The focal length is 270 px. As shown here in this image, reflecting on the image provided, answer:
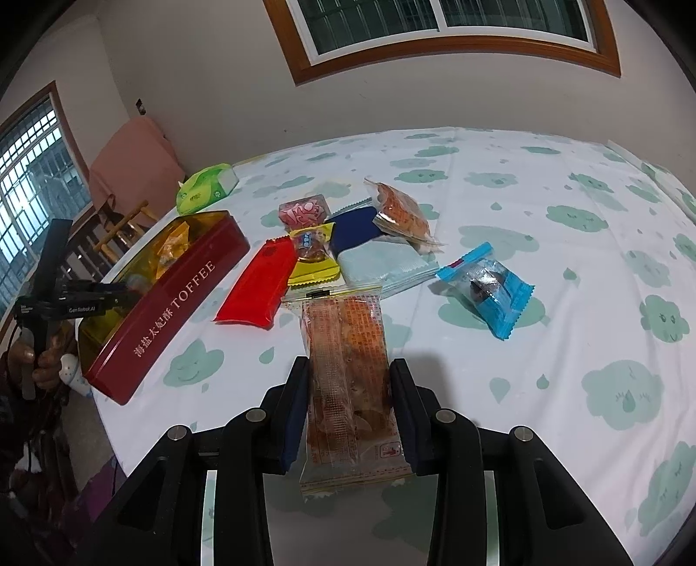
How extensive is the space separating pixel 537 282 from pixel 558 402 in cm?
8.7

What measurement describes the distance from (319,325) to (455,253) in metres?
0.127

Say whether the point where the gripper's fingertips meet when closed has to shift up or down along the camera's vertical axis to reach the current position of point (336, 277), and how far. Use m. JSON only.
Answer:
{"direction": "up", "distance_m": 0.049}

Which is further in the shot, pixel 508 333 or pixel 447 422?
pixel 508 333

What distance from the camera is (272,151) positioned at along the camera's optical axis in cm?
148.2

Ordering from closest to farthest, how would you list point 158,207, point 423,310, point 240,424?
point 240,424, point 423,310, point 158,207

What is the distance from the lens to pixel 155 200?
5.810 ft

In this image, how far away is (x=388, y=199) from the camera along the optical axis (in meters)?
0.207

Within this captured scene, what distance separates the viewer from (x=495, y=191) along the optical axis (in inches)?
9.58

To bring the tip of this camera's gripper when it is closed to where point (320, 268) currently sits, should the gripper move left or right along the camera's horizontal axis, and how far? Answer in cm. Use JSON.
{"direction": "left", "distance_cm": 2.4}

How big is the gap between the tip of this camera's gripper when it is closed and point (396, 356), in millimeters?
33

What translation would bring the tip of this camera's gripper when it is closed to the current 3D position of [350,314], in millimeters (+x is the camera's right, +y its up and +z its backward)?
(-1, 27, 1)

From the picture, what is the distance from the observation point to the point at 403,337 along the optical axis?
15.8 centimetres

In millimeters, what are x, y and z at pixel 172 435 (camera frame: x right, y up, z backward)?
(-55, -44, -61)

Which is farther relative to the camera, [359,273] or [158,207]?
[158,207]

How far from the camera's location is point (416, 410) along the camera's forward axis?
81mm

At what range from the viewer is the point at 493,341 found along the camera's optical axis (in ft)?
0.447

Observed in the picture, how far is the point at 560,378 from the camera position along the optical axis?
0.106 meters

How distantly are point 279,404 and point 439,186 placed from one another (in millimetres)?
281

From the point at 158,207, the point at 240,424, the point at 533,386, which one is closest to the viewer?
the point at 240,424

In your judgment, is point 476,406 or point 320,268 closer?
point 476,406

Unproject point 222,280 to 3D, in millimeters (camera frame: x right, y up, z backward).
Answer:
(-136, 14, -263)

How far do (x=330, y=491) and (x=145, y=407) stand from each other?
0.589ft

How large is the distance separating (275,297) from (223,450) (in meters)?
0.150

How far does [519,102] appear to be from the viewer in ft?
2.340

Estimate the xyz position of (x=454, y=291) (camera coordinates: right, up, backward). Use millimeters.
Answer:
(70, 2, -170)

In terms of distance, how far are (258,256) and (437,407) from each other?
0.718 ft
